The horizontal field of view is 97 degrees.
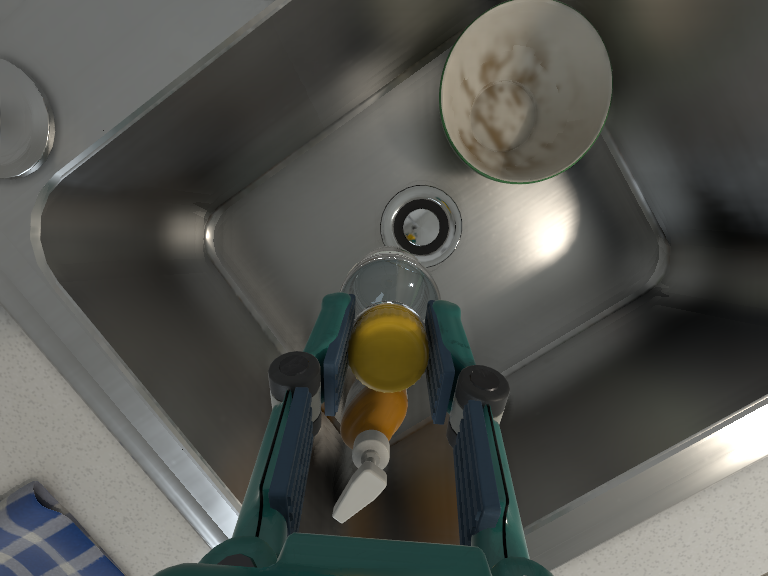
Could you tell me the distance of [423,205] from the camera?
0.38 meters

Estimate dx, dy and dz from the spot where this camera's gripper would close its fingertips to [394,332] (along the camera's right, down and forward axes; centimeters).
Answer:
(0.2, -0.5, -1.2)

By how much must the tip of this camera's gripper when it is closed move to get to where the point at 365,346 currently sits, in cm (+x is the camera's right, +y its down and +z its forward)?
(-0.9, 0.0, -1.1)

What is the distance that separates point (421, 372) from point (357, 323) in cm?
3.0

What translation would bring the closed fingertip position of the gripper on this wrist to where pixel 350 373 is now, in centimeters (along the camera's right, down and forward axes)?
(-4.2, 8.2, 27.3)

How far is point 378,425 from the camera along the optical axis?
0.30m

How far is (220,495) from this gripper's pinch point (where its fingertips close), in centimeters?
20.3

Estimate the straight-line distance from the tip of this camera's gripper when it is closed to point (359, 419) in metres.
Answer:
0.20

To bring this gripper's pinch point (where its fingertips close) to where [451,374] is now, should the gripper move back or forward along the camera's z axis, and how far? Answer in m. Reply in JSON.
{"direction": "back", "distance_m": 0.031}

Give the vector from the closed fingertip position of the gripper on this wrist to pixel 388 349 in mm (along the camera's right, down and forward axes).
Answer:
(0, 1, -11)

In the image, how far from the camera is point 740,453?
0.757 ft

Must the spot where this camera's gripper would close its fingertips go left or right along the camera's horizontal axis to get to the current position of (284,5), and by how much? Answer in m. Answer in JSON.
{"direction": "left", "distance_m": 0.059}

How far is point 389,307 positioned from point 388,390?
31mm

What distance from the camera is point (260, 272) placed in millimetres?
389

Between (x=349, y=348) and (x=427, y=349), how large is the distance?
29 mm

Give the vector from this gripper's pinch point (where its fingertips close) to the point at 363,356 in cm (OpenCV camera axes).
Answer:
(-0.9, 0.4, -1.0)

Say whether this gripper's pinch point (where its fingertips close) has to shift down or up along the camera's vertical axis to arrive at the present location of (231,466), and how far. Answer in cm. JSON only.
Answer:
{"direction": "down", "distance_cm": 11.4}

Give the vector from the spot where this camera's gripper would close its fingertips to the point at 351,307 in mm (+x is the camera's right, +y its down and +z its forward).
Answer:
(-15, -13, 0)

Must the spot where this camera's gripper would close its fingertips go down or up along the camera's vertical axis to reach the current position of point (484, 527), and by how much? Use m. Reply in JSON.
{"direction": "down", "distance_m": 0.029}

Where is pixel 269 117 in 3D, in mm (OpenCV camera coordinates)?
(-95, -142, 282)
